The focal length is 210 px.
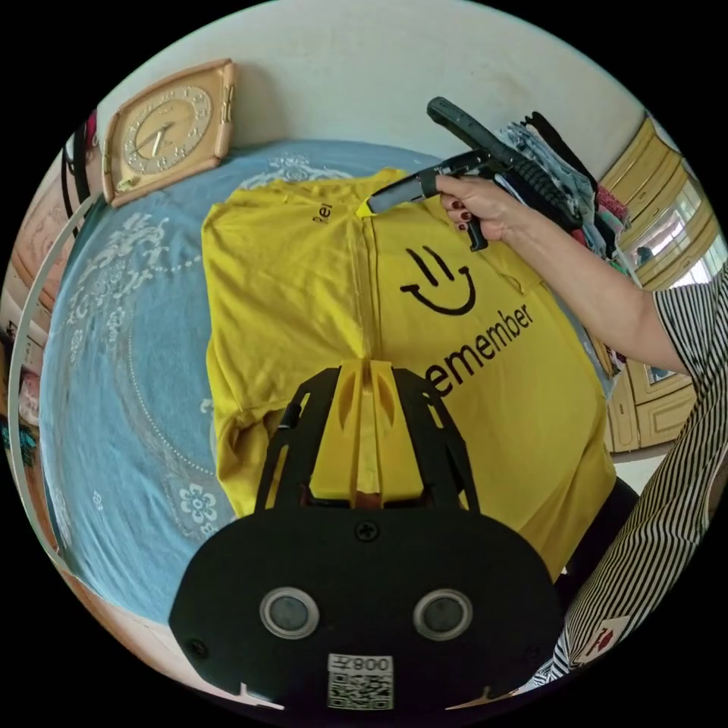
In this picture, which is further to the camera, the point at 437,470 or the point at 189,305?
the point at 189,305

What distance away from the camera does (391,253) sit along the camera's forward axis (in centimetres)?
29.2

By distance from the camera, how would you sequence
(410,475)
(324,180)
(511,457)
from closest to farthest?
1. (410,475)
2. (511,457)
3. (324,180)

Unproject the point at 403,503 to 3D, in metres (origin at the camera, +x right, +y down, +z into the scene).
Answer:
(0.012, 0.043, 0.061)

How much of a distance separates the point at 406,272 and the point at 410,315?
76 mm

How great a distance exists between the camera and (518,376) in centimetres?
27.4

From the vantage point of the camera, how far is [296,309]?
0.728ft

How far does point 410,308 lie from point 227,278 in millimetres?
235

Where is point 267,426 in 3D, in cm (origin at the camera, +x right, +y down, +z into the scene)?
(-9.0, 5.2, 17.7)

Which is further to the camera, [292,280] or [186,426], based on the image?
[292,280]

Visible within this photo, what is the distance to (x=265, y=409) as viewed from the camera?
6.97 inches

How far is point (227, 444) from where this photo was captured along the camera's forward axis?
15.6 centimetres

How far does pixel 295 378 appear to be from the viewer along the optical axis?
0.634 feet

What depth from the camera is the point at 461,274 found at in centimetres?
31.6

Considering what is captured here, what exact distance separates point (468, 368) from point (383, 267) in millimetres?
178

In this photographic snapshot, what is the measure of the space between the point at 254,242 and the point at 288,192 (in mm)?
150

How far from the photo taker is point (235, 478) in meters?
0.150

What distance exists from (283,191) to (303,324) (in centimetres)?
29.0

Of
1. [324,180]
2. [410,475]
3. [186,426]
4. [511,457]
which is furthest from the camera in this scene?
[324,180]

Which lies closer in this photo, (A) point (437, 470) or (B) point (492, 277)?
(A) point (437, 470)

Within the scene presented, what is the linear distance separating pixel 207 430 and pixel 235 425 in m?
0.043

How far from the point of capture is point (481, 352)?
0.887 ft

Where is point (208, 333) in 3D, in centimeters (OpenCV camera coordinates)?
(-17.9, -4.1, 20.1)
